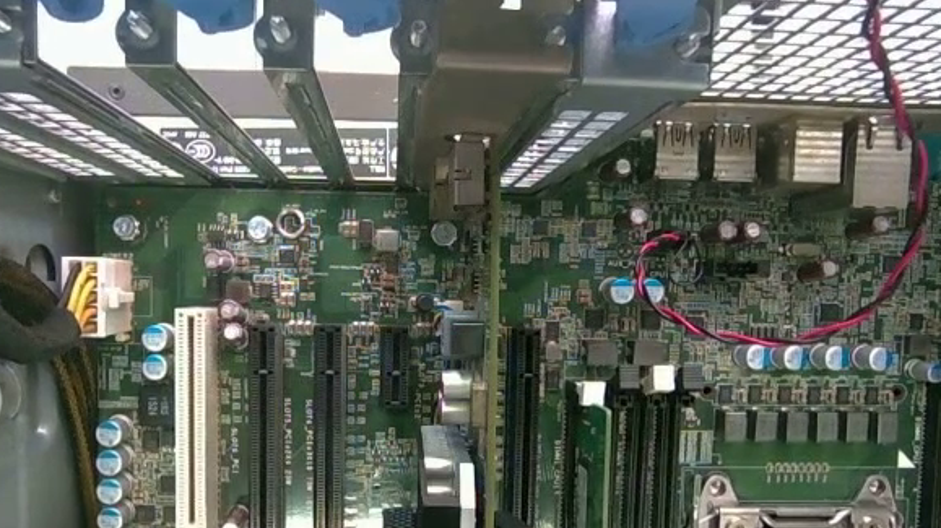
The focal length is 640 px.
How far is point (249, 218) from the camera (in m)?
0.20
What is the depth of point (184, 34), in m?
0.09
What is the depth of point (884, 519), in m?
0.21
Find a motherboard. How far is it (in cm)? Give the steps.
Position in the image: (743, 475)
Edges: (100, 359), (923, 421)
Size in pixels = sqrt((923 - 100)^2 + (421 - 359)^2) = 825 px
Physical size ≈ 27.4 cm
Distance from the camera = focal length * physical size / size in pixels = 640 * 27.4 / 825 = 21.3 cm
